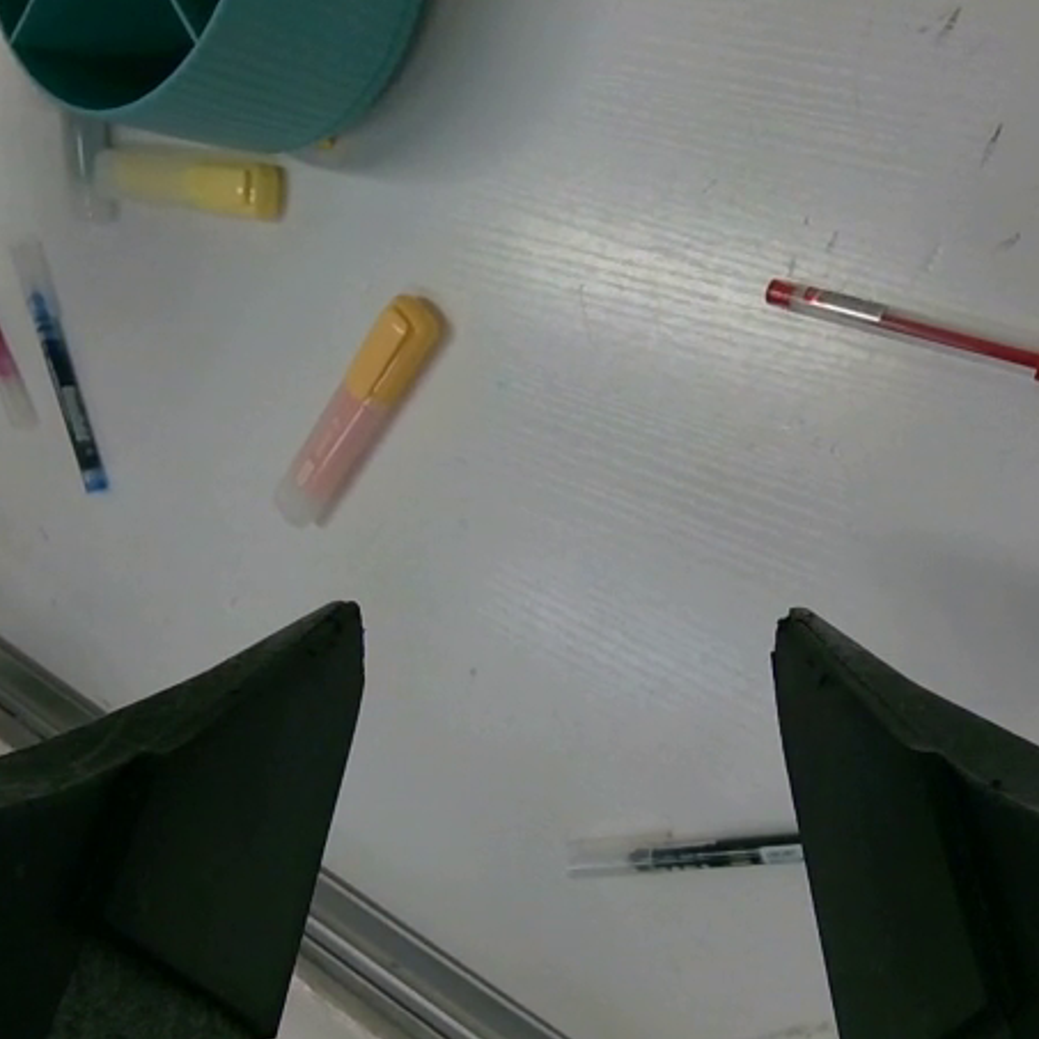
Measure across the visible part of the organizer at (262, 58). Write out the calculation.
Real span ≈ 13.6 cm
Edge pixels: (19, 58), (400, 58)
Span in the image = 400 - 19 = 381 px
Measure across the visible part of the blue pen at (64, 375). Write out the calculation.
Real span ≈ 14.4 cm
Edge pixels: (24, 242), (100, 490)
Span in the image = sqrt((100 - 24)^2 + (490 - 242)^2) = 259 px
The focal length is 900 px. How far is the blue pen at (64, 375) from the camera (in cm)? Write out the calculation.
Distance = focal length * real span / span in the image = 900 * 14.4 / 259 = 50.0 cm
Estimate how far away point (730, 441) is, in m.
0.306
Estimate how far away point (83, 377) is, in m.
0.481
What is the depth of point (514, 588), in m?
0.359
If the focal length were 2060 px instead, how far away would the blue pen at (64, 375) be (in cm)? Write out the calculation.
Distance = focal length * real span / span in the image = 2060 * 14.4 / 259 = 114.5 cm
